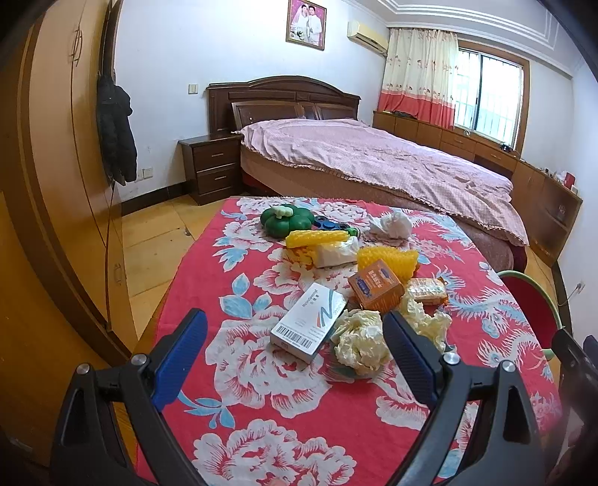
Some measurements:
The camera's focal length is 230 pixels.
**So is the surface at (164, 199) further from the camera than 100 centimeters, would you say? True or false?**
True.

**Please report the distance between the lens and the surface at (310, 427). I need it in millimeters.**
It's roughly 154 millimeters from the lens.

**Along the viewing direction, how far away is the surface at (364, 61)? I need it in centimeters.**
I'd estimate 237.8 centimeters.

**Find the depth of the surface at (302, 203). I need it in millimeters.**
Its depth is about 509 millimeters.

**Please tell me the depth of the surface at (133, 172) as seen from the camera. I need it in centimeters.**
That's 117.1 centimeters.

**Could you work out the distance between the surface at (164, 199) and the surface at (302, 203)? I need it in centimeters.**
roughly 176.7 centimeters

